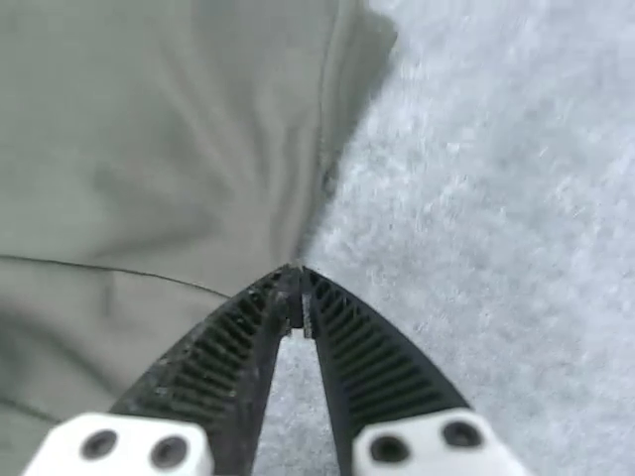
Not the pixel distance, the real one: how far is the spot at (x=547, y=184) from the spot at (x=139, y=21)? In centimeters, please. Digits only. 18.4
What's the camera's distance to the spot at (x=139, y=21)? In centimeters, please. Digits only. 15.8
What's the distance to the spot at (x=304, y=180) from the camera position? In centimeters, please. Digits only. 17.9
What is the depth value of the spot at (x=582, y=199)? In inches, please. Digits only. 8.4
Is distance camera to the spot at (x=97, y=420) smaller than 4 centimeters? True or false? False.
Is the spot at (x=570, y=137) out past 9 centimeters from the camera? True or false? True.
